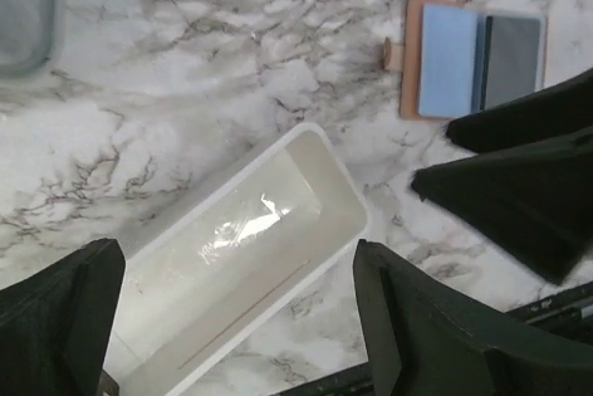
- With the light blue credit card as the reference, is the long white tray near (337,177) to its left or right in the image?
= left
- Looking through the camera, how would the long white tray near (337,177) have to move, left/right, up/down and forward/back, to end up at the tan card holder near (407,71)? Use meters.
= 0.068 to the right; 0.092 up; 0.050 forward
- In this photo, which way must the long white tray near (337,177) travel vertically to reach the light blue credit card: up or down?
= up
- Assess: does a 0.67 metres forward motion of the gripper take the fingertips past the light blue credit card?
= Yes.
